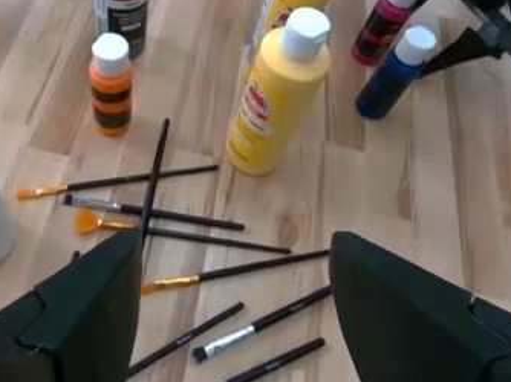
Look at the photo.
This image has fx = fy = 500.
Keeping the gripper fixed, which way in the image must the white cap located at (306,26) be moved to line up with it: left or right?
A) left
B) right
=> A) left
So in this frame, is the gripper off to the left or the right of the pink-banded paint bottle located at (395,5)?
A) left
B) right
=> A) left
The white cap located at (306,26) is fixed in place. Closer to the camera or farther from it: which way does the pink-banded paint bottle located at (395,5) have to go to reach it?
A) closer
B) farther
=> A) closer
Which vertical direction in the image leads the gripper away from the white cap located at (306,26)?
A) down
B) up
=> A) down
